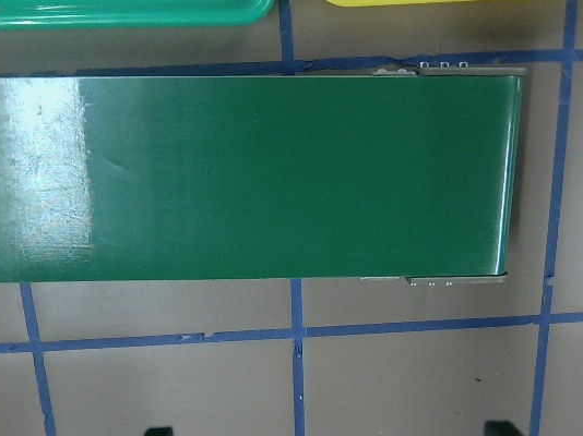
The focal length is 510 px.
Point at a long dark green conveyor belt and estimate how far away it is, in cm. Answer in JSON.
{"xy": [168, 177], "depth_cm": 37.3}
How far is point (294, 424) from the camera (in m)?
0.507
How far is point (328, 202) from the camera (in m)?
0.381
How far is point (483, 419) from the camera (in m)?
0.513
